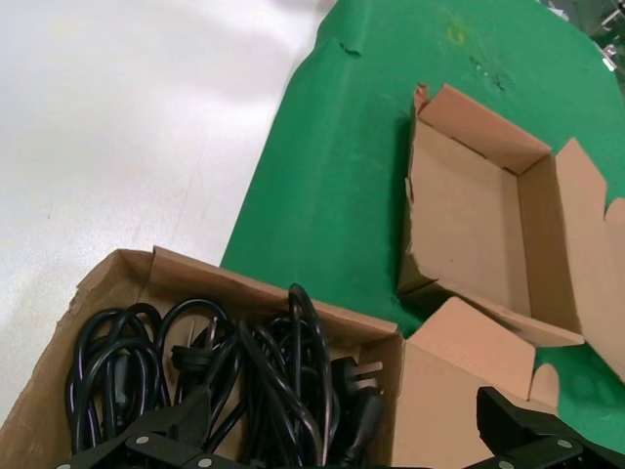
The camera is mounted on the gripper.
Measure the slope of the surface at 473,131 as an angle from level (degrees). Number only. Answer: 83
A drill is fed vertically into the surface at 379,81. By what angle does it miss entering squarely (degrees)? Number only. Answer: 1
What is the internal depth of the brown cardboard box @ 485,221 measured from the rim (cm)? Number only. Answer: 5.2
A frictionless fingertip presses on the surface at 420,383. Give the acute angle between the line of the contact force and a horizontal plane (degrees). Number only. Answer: 76
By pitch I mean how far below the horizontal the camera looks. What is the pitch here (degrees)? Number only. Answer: 56
